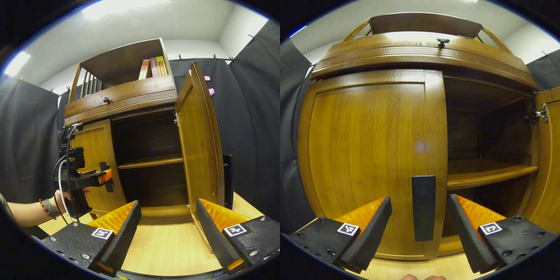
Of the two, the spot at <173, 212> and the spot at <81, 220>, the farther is the spot at <81, 220>.
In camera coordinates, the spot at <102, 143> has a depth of 21.1 in.
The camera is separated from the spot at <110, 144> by 20.7 in.
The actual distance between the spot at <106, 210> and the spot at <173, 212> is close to 13.3 in.
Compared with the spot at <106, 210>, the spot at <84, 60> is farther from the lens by 5.4 in.
